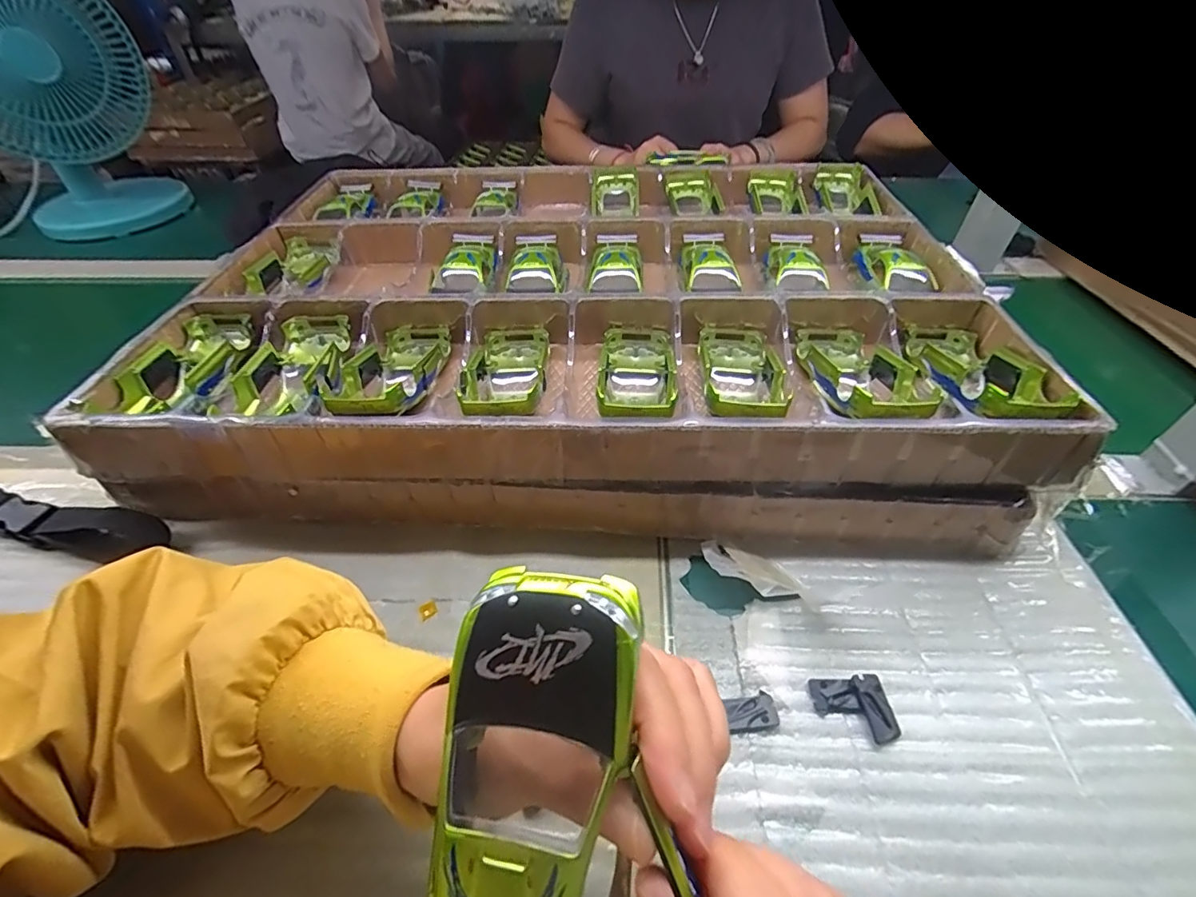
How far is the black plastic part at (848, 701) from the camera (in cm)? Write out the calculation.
Edge pixels: (808, 681), (899, 737)
True size ≈ 5.8 cm
Size in the image = sqrt((899 - 808)^2 + (737 - 681)^2) = 107 px
Focal length ≈ 510 px
Distance from the camera = focal length * true size / size in the image = 510 * 5.8 / 107 = 27.6 cm
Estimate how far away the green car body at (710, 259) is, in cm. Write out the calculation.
Edge pixels: (679, 263), (734, 263)
True size ≈ 5.2 cm
Size in the image = 734 - 679 = 55 px
Distance from the camera = focal length * true size / size in the image = 510 * 5.2 / 55 = 48.2 cm
